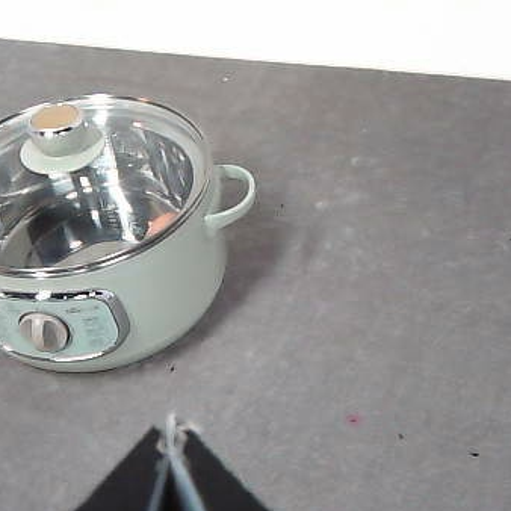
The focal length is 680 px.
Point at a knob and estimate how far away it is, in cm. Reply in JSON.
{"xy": [49, 334], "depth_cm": 53.1}
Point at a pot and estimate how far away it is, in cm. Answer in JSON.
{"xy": [79, 215], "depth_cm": 67.8}
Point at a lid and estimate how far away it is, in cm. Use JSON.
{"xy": [21, 218], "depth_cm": 65.6}
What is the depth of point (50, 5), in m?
1.02
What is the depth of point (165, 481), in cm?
11.3
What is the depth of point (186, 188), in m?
0.59
